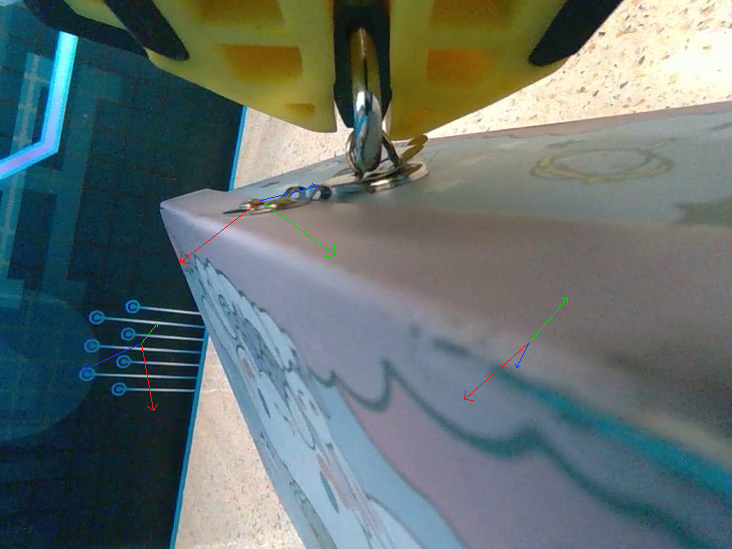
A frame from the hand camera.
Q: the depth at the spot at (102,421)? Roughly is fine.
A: 578 mm.
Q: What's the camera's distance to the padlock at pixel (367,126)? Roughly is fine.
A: 67 mm.
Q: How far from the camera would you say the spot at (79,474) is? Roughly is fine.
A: 568 mm.
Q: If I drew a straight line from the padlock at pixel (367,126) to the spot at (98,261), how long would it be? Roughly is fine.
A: 601 mm.
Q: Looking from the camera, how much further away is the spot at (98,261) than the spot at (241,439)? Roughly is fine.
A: 147 mm.
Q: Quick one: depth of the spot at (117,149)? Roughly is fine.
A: 564 mm.
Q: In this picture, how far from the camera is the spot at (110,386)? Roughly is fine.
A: 580 mm.
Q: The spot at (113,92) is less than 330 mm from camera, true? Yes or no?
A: No.
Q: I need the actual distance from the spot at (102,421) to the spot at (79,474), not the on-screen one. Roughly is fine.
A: 70 mm.
